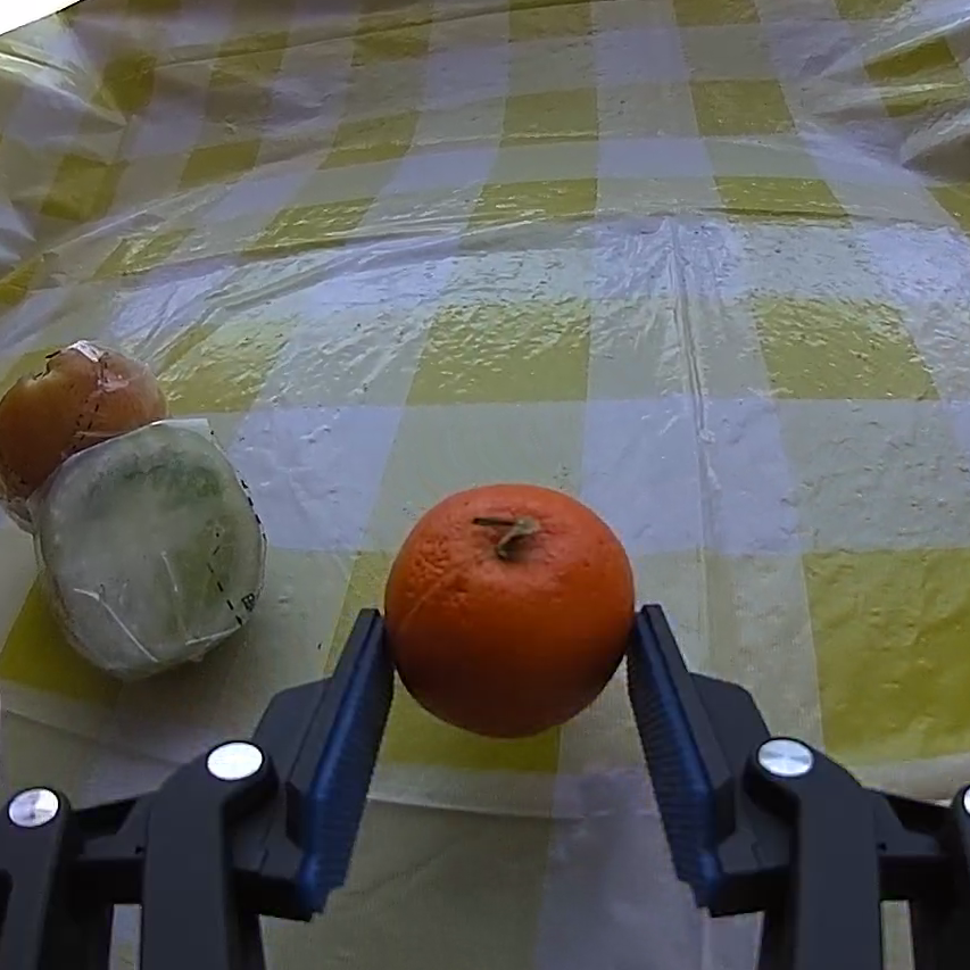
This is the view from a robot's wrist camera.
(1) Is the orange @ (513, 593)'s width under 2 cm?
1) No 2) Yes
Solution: 1) No
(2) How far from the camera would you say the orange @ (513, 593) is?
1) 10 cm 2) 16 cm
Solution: 1) 10 cm
